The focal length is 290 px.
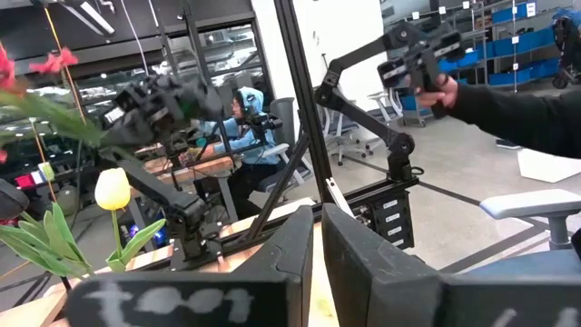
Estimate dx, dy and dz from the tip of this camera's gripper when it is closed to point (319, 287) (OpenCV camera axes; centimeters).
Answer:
(3.9, 20.1, 42.3)

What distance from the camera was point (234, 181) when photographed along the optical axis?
2.117m

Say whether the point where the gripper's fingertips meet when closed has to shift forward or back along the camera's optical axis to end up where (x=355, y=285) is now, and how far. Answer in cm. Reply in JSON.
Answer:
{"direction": "back", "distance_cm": 4.1}

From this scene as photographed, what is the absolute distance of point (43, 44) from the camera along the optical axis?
3.608 meters

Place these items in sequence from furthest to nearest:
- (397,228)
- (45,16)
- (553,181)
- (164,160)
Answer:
(45,16)
(553,181)
(164,160)
(397,228)

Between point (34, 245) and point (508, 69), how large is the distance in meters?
6.275

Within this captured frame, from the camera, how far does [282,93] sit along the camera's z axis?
4594 mm

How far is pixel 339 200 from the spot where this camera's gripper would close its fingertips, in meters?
0.634

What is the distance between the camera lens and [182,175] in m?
1.815

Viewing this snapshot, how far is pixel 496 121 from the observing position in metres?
0.551

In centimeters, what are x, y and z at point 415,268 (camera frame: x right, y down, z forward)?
(2.6, 2.1, 6.1)

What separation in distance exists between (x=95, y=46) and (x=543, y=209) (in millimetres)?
4709

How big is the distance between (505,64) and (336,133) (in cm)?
341.5

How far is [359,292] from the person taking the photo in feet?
0.218

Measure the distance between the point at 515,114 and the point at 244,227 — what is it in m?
0.686

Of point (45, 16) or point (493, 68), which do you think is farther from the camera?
point (493, 68)

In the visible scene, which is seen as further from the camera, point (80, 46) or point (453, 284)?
point (80, 46)

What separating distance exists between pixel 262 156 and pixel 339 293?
2.012 metres

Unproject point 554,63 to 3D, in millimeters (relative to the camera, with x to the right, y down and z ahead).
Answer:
(4202, -1654, 4667)

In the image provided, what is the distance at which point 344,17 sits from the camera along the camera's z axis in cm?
432.3

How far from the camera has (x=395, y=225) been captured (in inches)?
33.14

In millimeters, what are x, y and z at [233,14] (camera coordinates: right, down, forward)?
(-880, -2273, 4394)

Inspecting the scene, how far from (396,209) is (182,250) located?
59.0 cm

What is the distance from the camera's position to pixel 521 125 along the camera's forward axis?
540 mm

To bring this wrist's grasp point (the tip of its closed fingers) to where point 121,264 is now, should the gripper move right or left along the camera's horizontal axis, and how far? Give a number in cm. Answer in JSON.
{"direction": "left", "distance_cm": 23.4}

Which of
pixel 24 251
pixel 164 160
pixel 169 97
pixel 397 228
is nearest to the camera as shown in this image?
pixel 24 251

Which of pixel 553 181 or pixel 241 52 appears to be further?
pixel 241 52
